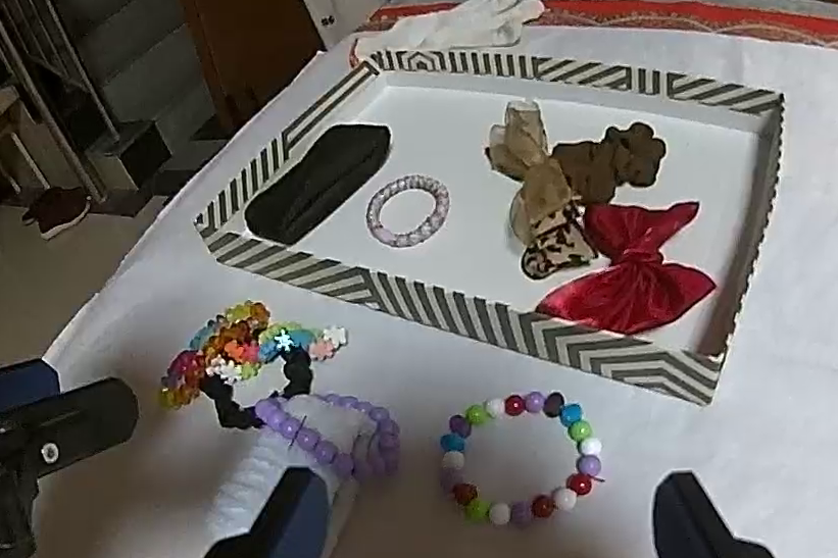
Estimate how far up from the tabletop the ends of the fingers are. The drop is 12.5 centimeters.
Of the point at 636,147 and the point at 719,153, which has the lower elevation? The point at 719,153 is lower.
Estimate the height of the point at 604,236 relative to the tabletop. Its height is 1.6 centimeters.
